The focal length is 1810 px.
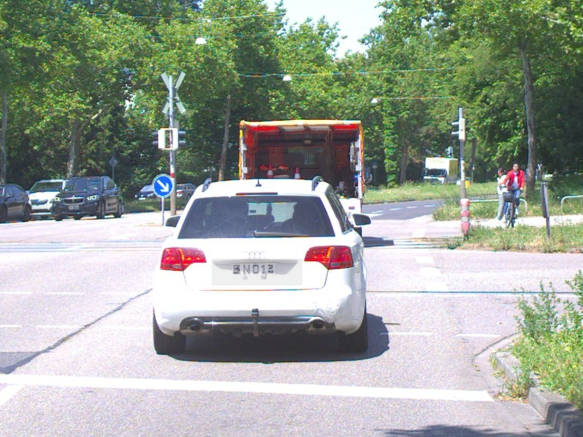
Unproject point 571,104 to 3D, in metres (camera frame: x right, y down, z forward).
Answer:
(10.75, -4.35, 69.52)

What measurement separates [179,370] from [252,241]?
3.64 feet

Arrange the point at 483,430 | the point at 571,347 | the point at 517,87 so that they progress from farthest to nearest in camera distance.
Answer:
the point at 517,87
the point at 571,347
the point at 483,430

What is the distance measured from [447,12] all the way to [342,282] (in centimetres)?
5328

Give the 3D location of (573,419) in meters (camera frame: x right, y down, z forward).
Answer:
(1.64, 1.17, 10.59)

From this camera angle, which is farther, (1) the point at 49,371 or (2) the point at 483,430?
(1) the point at 49,371

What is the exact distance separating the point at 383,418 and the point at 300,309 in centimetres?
265

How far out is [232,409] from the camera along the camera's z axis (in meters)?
11.6

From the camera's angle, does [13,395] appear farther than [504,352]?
No

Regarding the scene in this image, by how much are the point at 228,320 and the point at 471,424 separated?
10.7ft

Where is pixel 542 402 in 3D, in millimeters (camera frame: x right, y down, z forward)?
(1636, 1190, 11822)

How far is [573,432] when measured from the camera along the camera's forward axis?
10418 mm

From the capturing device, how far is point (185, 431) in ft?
34.8

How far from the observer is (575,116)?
6938 cm

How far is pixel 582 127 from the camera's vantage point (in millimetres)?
68569

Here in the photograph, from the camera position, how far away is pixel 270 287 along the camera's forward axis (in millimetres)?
13734

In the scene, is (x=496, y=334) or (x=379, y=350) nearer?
(x=379, y=350)

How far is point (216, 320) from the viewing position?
44.9ft

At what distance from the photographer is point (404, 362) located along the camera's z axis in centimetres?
1405

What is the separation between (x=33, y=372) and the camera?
13.7 metres

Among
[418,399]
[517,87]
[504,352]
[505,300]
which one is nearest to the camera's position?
[418,399]

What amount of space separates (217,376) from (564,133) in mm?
64511

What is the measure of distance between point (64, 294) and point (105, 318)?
317cm
